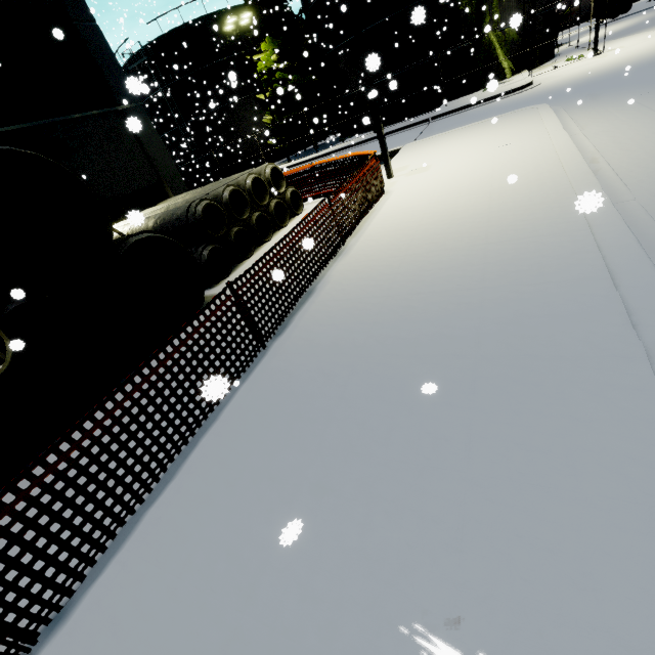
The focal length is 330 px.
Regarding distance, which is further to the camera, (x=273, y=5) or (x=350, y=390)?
(x=273, y=5)

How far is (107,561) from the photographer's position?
9.12ft

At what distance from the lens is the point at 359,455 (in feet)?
9.10

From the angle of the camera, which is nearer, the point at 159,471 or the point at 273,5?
the point at 159,471

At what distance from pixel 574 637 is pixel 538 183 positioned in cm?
684

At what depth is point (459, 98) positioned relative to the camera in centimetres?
2289

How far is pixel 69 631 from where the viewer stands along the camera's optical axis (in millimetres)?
2410

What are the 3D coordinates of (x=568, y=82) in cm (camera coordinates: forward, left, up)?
(1527, -1123, 1143)

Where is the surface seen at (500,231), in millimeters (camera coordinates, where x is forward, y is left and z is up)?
(5133, -2719, 1500)

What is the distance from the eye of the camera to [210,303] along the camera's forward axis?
12.8ft

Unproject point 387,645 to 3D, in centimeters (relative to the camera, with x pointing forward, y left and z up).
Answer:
(178, -32, -172)

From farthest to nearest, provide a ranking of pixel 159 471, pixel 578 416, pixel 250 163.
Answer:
1. pixel 250 163
2. pixel 159 471
3. pixel 578 416

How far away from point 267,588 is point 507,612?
1452 millimetres

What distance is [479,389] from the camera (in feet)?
9.55

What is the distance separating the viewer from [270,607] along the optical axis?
2.10 meters

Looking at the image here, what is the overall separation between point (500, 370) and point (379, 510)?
164 cm

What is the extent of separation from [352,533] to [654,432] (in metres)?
2.14

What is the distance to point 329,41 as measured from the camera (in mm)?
25203

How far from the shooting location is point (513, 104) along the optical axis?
1538 cm

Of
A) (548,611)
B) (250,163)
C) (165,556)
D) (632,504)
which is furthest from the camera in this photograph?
(250,163)

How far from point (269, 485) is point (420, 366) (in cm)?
183

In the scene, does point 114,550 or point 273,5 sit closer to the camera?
point 114,550

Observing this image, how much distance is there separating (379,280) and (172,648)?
4.52 meters
